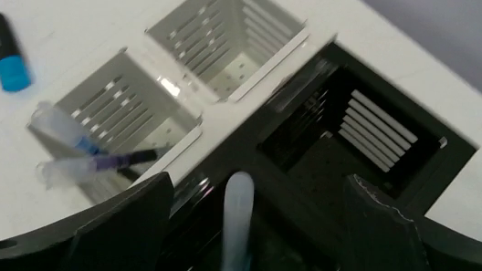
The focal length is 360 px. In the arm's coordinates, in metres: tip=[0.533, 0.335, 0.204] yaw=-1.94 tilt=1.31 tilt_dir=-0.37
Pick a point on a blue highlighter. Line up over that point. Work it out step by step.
Blue highlighter: pixel (13, 74)
Going straight down, the gripper lands at: (262, 211)
Error right in the picture: about -0.262 m
Error up in the picture: about 0.165 m
Picture right, in the arm's axes = (cos(yaw), sin(yaw)) = (cos(-1.94), sin(-1.94)) = (-0.361, -0.933)
Picture up, in the arm's axes = (-sin(yaw), cos(yaw)) = (0.933, -0.361)
Move = error right * picture right + error up * picture up = -0.262 * (-0.361, -0.933) + 0.165 * (0.933, -0.361) = (0.249, 0.185) m
Goal = tip + move = (0.533, 0.335) + (0.249, 0.185) = (0.782, 0.520) m
Distance to move = sqrt(0.249^2 + 0.185^2) = 0.310 m
Lined up before the move (within 0.02 m)? 0.310 >= 0.02, so no
